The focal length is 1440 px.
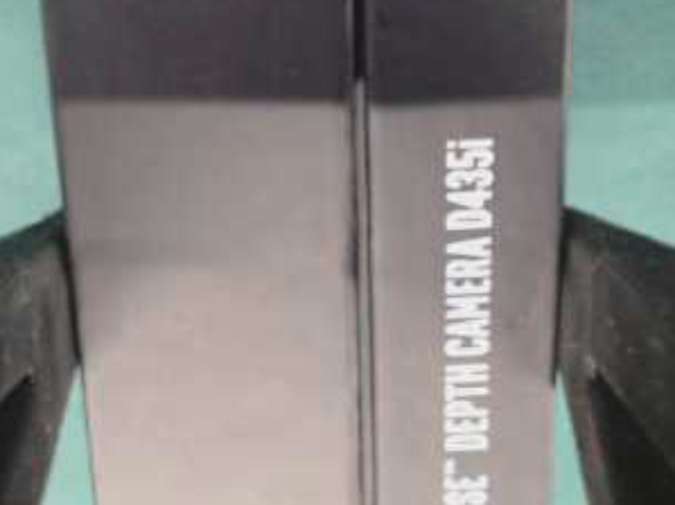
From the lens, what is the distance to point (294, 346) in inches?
5.76

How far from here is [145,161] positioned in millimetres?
138

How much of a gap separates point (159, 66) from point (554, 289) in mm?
47

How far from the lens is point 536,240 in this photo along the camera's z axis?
143mm

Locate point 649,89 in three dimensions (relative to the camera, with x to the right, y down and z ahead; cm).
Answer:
(5.3, -2.8, 24.7)

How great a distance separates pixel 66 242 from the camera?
0.518 ft

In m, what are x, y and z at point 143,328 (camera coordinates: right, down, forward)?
(-0.020, 0.008, 0.145)

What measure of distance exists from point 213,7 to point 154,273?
0.092ft

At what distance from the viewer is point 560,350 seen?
6.01 inches

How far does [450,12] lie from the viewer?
0.437 feet

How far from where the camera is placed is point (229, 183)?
0.139 meters

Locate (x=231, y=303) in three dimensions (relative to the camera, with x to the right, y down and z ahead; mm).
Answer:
(-11, 5, 144)

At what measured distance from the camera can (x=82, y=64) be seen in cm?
13.4

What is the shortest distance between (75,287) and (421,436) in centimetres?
3.9

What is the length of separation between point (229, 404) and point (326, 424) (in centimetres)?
1.0

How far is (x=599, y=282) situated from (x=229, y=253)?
0.118ft

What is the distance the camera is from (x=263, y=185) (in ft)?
0.458

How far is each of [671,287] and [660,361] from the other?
1.2 centimetres
